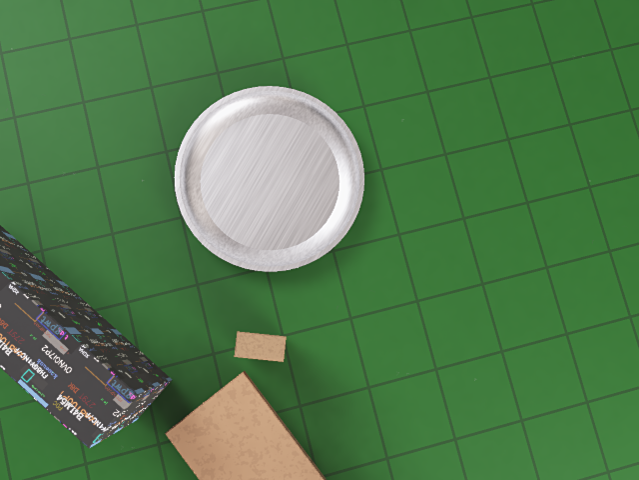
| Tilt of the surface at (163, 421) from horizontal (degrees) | 0 |
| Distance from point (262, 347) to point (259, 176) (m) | 0.163 |
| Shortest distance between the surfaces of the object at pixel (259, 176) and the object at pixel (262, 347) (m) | 0.048 |
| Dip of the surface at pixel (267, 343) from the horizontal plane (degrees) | 0 |
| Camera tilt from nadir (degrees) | 9 |
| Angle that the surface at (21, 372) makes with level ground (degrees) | 0 |
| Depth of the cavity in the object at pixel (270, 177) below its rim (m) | 0.014 |
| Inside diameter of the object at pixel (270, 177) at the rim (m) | 0.142 |
